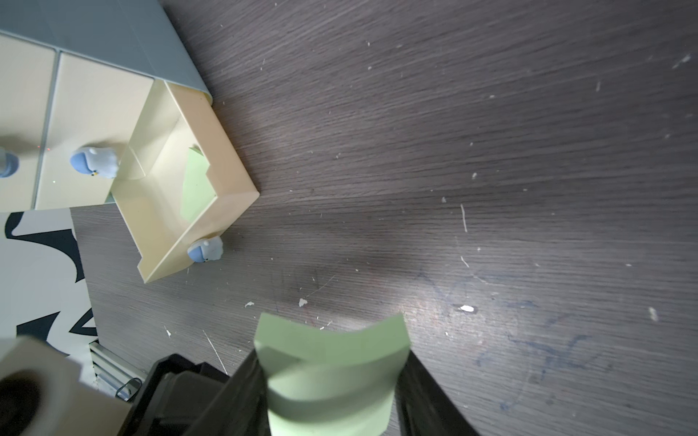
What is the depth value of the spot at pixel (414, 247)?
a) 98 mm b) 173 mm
b)
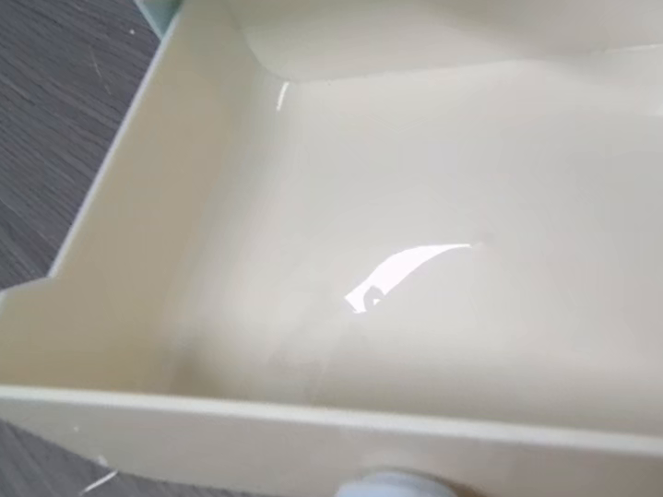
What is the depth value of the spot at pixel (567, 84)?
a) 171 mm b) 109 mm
a)
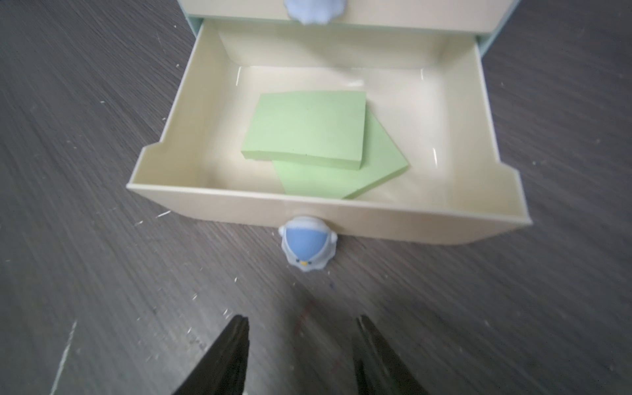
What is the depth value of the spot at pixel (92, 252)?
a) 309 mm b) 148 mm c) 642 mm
b)
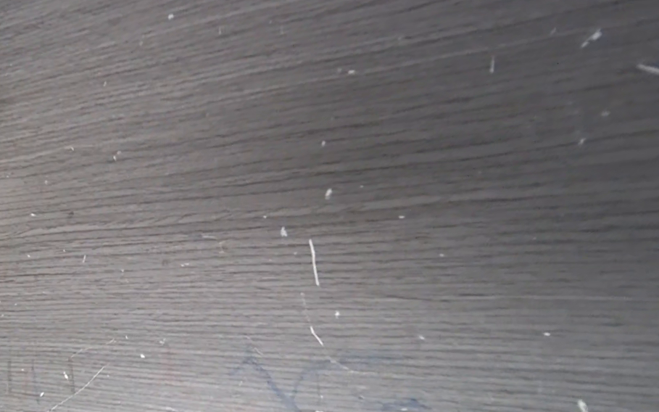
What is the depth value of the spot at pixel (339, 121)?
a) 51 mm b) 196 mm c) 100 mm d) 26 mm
b)
